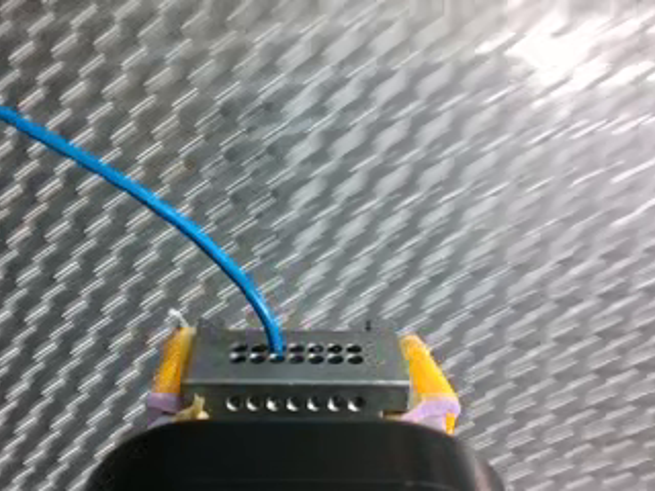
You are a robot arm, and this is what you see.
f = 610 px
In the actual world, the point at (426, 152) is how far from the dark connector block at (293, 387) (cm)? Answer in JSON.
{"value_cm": 19.5}
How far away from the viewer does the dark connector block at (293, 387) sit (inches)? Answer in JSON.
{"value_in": 4.4}
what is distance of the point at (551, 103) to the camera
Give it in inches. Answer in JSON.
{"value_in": 11.1}
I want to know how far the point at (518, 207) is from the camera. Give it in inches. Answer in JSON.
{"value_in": 11.6}
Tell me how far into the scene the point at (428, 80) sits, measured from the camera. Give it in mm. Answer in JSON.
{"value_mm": 279}
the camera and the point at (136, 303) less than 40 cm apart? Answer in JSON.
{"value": true}
